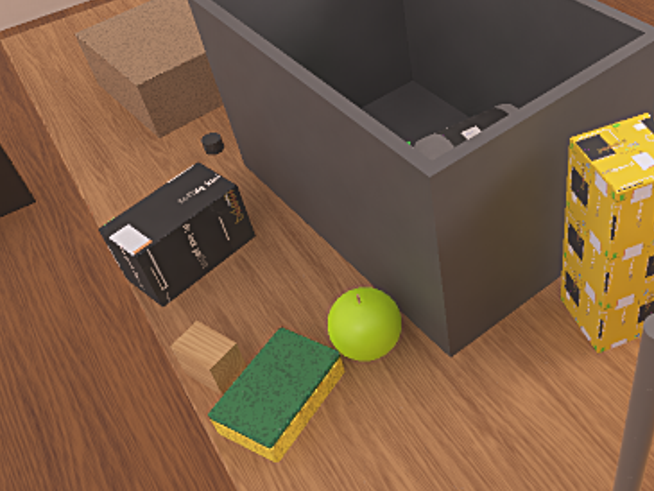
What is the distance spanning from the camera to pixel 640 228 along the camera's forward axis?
555 millimetres

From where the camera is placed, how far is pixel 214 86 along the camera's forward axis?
1.01 metres

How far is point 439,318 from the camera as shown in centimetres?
65.9

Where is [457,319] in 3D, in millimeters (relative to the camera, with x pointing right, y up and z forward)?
(115, -65, 660)

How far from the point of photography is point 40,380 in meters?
1.79

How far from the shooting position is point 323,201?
2.494 feet

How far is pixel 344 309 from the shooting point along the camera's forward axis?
67.6 centimetres

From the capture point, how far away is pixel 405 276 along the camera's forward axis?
0.68 meters

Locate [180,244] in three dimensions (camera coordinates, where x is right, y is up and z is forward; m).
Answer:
(-0.139, 0.001, 0.778)

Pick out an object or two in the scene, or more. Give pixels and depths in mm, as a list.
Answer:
- box (180, 233): 772 mm
- block (208, 357): 690 mm
- sponge (276, 393): 664 mm

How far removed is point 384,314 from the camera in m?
0.67

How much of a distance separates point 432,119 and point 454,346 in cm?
35.2
